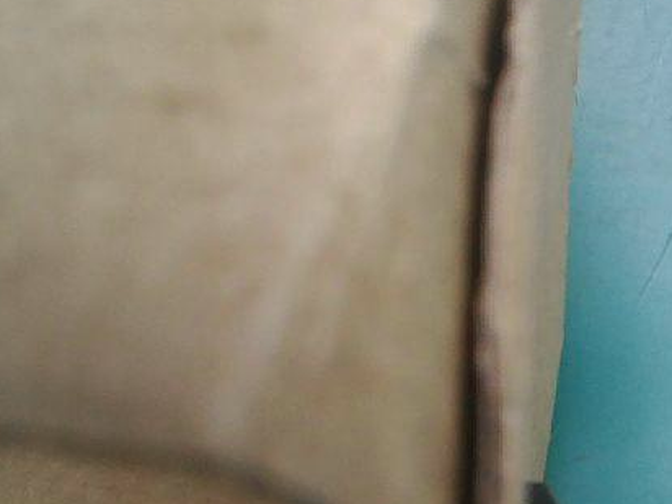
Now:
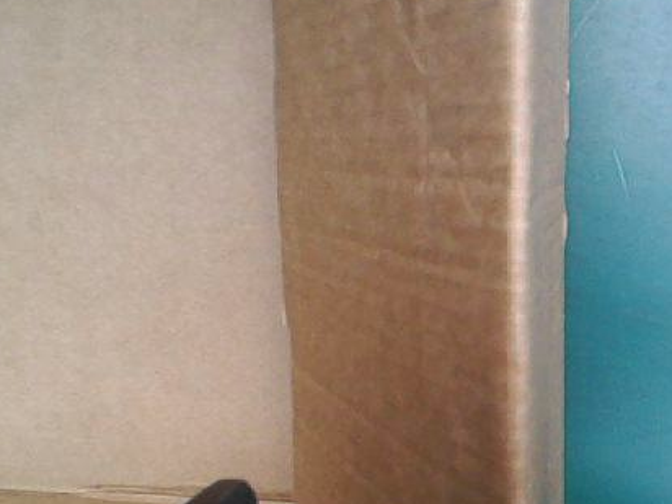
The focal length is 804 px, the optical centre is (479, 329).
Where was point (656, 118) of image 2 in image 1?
[608, 56]
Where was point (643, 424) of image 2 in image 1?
[600, 306]
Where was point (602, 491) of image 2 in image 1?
[567, 364]
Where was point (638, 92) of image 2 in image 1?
[593, 36]
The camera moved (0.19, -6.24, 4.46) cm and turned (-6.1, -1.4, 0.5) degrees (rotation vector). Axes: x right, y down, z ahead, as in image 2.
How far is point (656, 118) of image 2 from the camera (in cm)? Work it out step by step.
Same point in image 1: (608, 56)
Lens distortion: small
Corrected for the turn = (608, 56) rotated by (6.1, 1.4, -0.5) degrees = (631, -46)
Disparity in y = -46 - 118 = -164 px
Pixels from centre = -46 - 329 = -375 px
Depth = (focal length × move down - pixels from centre × move ahead) / disparity = (804 × (-6.24) - (-375) × 4.46) / (-164) = (-5016.96 - (-1672.5)) / (-164) = -3344.46 / (-164) = 20.4 cm
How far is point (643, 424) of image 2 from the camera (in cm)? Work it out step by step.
Same point in image 1: (600, 306)
Lens distortion: small
Corrected for the turn = (600, 306) rotated by (6.1, 1.4, -0.5) degrees = (621, 218)
Disparity in y = 218 - 424 = -206 px
Pixels from centre = 218 - 329 = -111 px
Depth = (focal length × move down - pixels from centre × move ahead) / disparity = (804 × (-6.24) - (-111) × 4.46) / (-206) = (-5016.96 - (-495.06)) / (-206) = -4521.9 / (-206) = 22.0 cm
